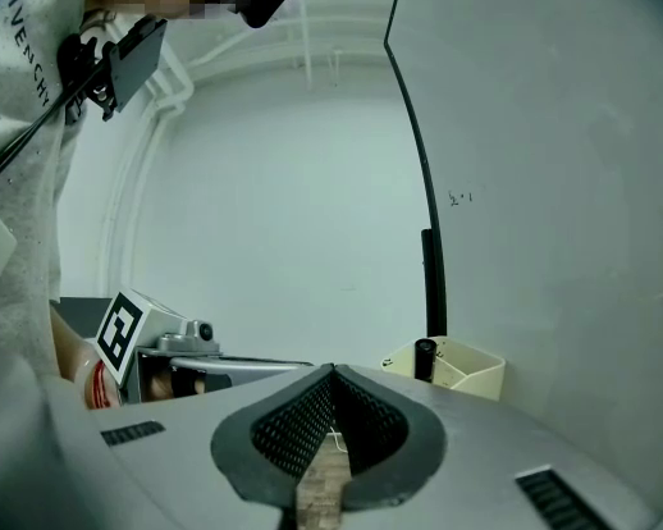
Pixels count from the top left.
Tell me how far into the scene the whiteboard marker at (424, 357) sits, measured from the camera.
About 12.8 cm.
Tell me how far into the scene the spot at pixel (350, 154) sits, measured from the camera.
About 159.5 cm.
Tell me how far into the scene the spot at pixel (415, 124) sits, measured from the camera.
About 31.5 cm.
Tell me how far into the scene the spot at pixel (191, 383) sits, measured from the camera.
About 11.4 cm.
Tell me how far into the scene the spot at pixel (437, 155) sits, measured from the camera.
About 26.4 cm.
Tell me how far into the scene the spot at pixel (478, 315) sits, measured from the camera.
About 19.7 cm.
